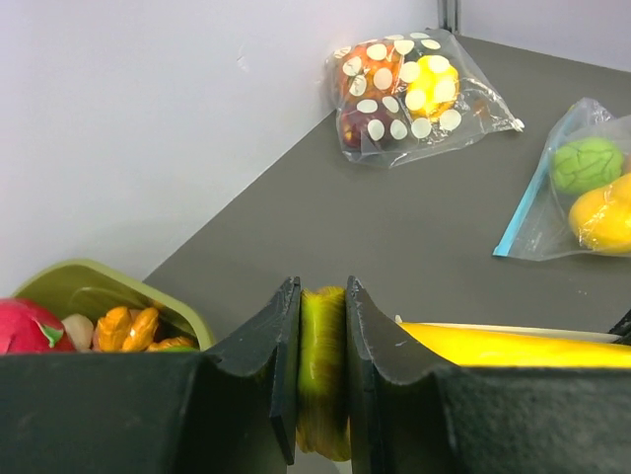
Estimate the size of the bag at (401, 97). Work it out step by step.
Real size: about 22.2 cm
Edge pixels: (337, 115), (483, 75)
Apparent size = sqrt((483 - 337)^2 + (115 - 75)^2) = 151 px
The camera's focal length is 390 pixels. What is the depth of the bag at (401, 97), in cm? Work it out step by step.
Distance = focal length * real size / apparent size = 390 * 22.2 / 151 = 57.3 cm
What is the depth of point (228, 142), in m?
0.566
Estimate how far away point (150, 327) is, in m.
0.395
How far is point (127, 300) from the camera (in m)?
0.439
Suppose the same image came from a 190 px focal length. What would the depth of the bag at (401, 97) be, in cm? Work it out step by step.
Distance = focal length * real size / apparent size = 190 * 22.2 / 151 = 27.9 cm
